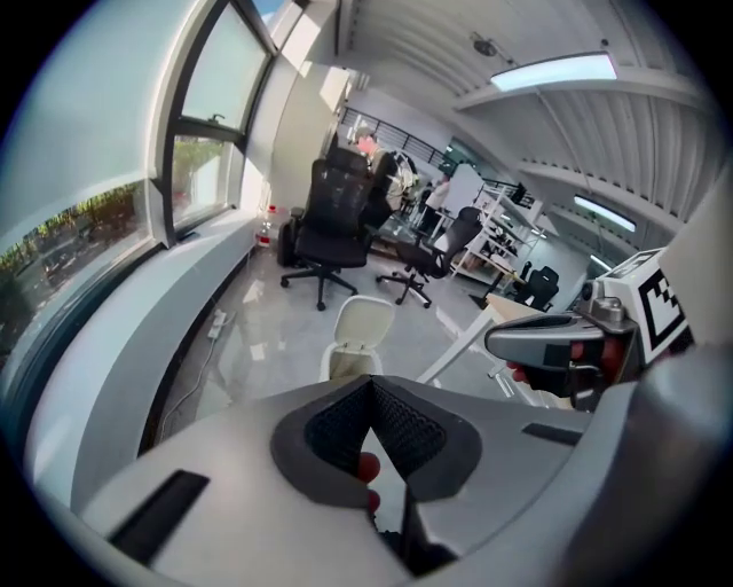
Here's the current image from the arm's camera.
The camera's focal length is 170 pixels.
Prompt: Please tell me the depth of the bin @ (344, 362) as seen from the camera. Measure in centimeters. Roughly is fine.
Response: approx. 72 cm

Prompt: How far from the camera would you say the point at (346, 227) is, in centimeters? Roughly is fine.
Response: approx. 140 cm

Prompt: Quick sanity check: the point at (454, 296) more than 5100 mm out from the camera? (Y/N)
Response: N

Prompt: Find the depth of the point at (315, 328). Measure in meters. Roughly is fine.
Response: approx. 1.12 m

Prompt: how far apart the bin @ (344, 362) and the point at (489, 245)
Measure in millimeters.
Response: approx. 4135 mm

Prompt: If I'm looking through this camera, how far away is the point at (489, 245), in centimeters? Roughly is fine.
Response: approx. 340 cm

